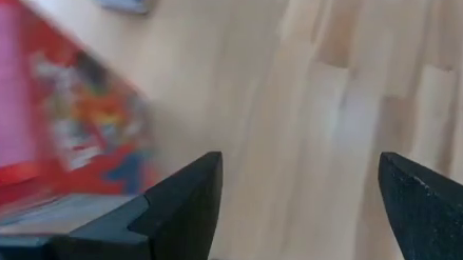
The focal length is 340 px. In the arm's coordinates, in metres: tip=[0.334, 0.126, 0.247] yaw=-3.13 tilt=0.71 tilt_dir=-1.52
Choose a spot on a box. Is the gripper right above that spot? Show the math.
Box: at (43, 121)
Spot straight below the gripper: (292, 215)
Error right in the image: about -0.086 m
Error up in the image: about 0.015 m
Image right, in the arm's axes = (cos(yaw), sin(yaw)) = (cos(-3.13), sin(-3.13)) = (-1.000, -0.012)
Image up, in the arm's axes = (-sin(yaw), cos(yaw)) = (0.012, -1.000)
Move = error right * image right + error up * image up = -0.086 * (-1.000, -0.012) + 0.015 * (0.012, -1.000) = (0.086, -0.014) m
Target = tip + move = (0.334, 0.126) + (0.086, -0.014) = (0.420, 0.112) m
Length of the move = sqrt(0.086^2 + (-0.014)^2) = 0.087 m
Lined up (within 0.02 m)? 0.087 >= 0.02, so no
